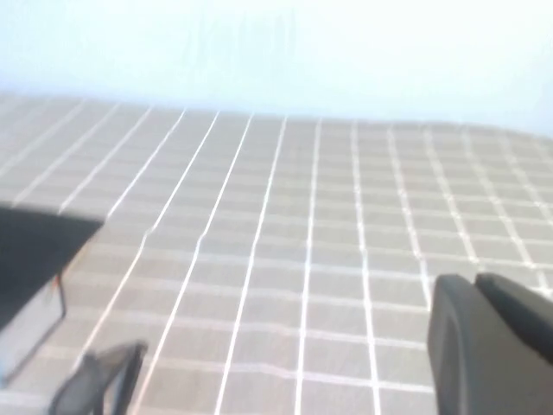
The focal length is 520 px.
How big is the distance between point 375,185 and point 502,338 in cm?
53.2

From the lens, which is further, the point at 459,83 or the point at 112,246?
the point at 459,83

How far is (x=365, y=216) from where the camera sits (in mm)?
535

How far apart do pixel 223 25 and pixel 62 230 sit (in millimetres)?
429

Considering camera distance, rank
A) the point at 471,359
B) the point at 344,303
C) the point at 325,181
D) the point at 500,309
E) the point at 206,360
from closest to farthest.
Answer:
1. the point at 471,359
2. the point at 500,309
3. the point at 206,360
4. the point at 344,303
5. the point at 325,181

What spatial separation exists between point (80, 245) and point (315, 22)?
472 mm

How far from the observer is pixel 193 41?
2.388 feet

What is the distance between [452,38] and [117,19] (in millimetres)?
455

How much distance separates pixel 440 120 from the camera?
0.773 metres

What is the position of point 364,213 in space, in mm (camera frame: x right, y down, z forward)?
(99, 1, 540)

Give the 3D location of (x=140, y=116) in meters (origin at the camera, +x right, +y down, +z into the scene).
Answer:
(-0.182, -0.137, 0.737)

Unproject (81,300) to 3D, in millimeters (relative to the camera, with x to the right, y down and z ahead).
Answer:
(-140, 65, 391)

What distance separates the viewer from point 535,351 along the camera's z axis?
2.90 inches

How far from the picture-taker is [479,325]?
0.084 meters

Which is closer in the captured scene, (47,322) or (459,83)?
(47,322)

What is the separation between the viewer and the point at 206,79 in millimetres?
756

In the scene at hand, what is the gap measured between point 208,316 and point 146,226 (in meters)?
0.139

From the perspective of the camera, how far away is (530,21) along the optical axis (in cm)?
68.7

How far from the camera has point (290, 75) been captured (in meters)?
0.745

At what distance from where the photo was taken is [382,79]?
0.743 meters

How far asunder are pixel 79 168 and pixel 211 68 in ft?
0.863

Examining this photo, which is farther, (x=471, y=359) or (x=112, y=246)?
(x=112, y=246)

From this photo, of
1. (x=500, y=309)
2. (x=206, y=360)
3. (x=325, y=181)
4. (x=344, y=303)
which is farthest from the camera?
(x=325, y=181)
